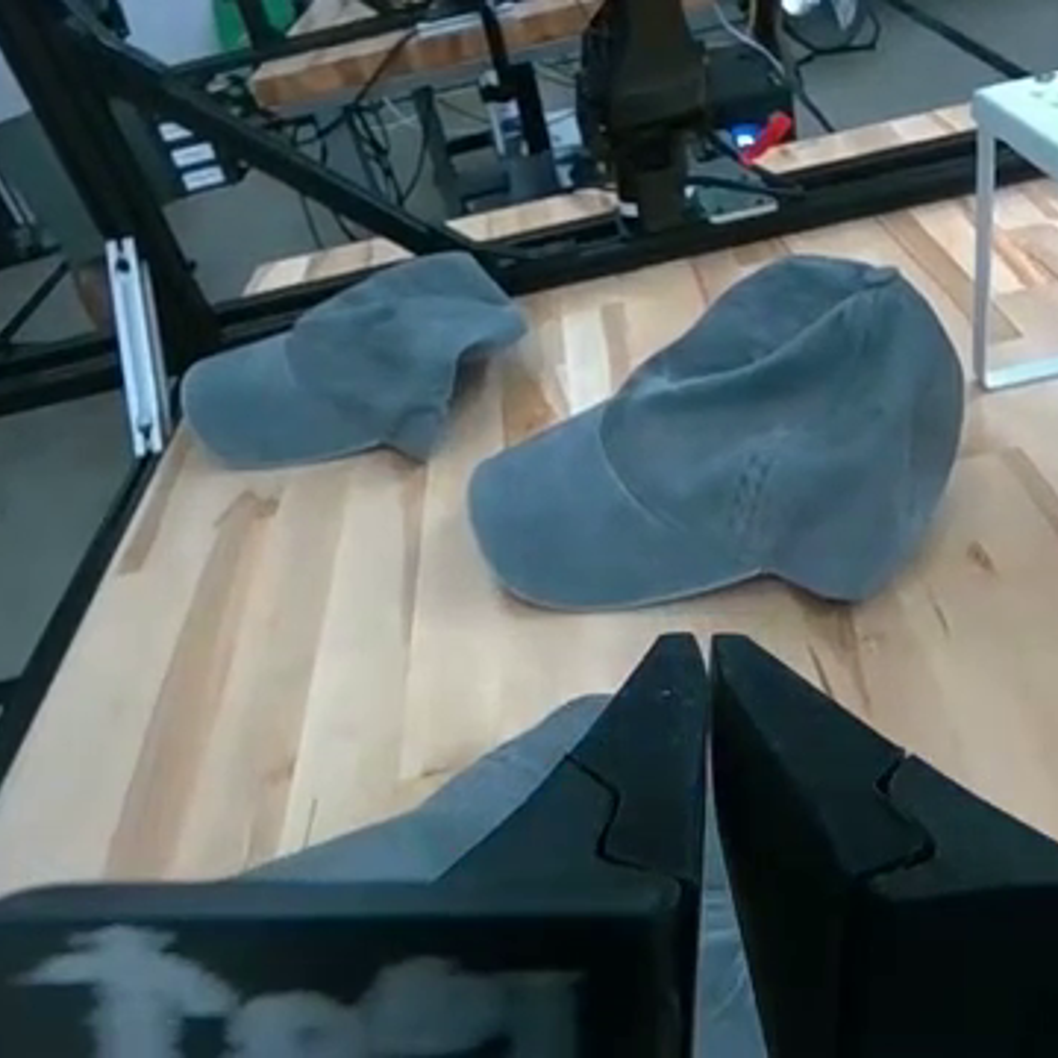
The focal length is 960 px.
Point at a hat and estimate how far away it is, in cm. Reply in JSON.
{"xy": [759, 459], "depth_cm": 40.6}
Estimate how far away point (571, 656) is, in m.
0.424
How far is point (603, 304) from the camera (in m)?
0.677
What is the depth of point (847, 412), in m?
0.397
